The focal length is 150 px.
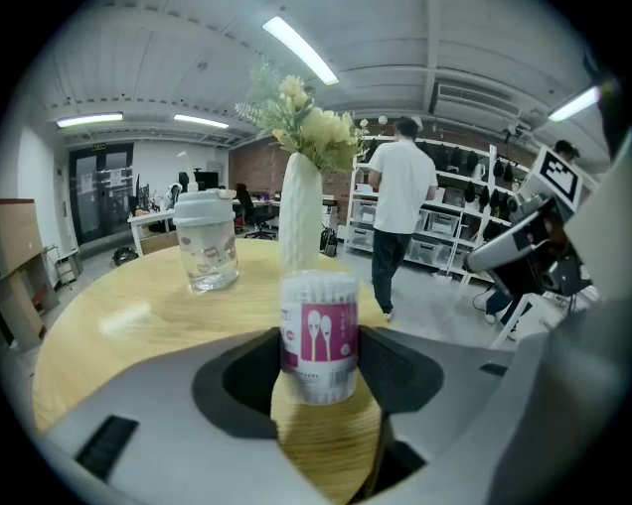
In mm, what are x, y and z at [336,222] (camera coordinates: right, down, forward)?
(402, -590, 2907)

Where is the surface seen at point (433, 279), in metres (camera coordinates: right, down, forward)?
(1.639, 0.370, 1.756)

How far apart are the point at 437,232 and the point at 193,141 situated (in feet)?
19.316

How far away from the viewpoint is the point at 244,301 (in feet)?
0.624

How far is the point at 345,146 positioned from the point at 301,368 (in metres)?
0.256

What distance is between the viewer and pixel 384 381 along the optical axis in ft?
0.187

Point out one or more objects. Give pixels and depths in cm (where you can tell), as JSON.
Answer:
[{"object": "white shirt", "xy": [400, 202], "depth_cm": 91.2}, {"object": "lidded glass cup", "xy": [206, 242]}, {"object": "container", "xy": [319, 332], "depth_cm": 7.1}]

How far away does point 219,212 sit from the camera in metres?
0.180

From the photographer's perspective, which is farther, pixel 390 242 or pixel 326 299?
pixel 390 242

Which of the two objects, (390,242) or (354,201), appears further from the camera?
(354,201)

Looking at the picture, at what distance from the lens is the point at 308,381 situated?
0.069m

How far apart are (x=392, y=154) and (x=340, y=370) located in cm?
114.0

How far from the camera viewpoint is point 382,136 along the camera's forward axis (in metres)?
1.693

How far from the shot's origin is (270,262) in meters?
0.315

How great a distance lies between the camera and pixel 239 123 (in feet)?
9.190

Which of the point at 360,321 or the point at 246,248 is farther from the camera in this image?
the point at 246,248

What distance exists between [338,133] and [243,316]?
26.5 cm

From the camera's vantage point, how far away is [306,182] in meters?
0.195
